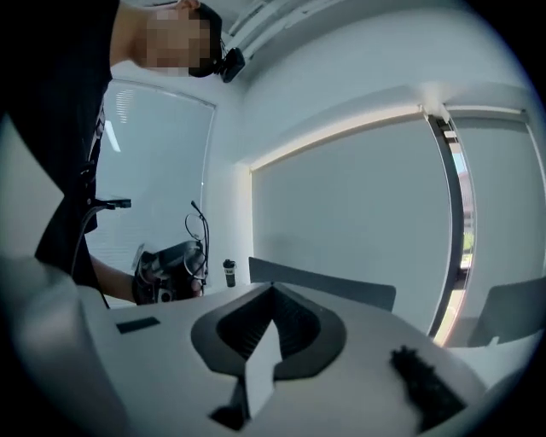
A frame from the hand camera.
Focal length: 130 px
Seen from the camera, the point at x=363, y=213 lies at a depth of 20.8 inches.
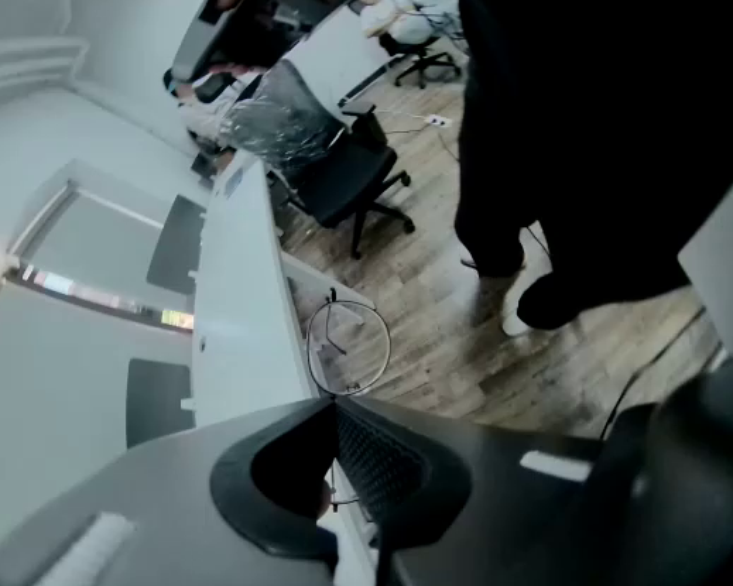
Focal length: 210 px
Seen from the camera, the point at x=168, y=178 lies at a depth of 55.5 inches.
